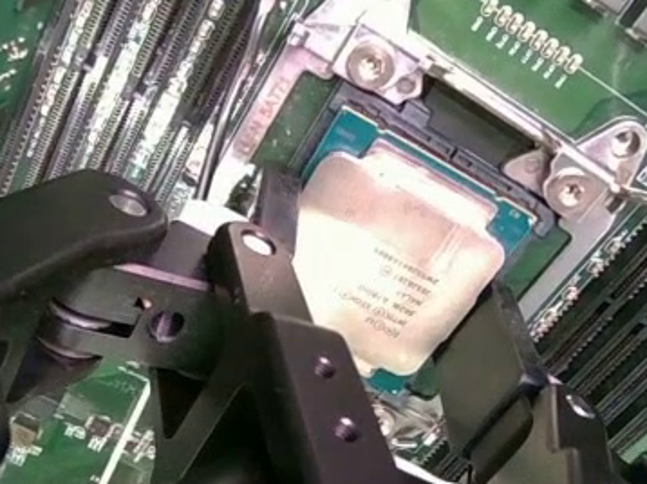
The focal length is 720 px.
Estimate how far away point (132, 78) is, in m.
0.14
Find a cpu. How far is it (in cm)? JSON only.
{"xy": [385, 259], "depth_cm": 14.5}
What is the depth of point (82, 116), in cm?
13.9
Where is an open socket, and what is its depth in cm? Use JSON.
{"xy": [467, 120], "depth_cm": 13.9}
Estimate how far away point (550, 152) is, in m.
0.14
